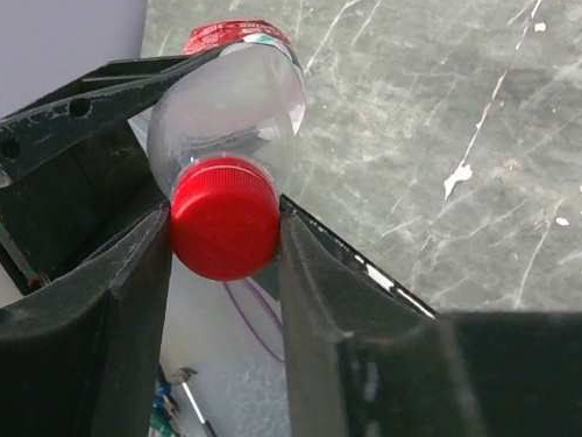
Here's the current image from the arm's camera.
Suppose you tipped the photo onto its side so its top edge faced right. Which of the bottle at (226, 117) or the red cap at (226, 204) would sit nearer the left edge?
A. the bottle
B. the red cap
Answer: B
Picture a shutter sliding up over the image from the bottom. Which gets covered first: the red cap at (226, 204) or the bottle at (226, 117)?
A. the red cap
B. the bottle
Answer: A
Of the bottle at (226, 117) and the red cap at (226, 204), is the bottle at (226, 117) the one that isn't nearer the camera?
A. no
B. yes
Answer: B
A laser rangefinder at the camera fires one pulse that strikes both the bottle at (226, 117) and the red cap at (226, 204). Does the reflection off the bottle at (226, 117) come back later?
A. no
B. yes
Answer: B
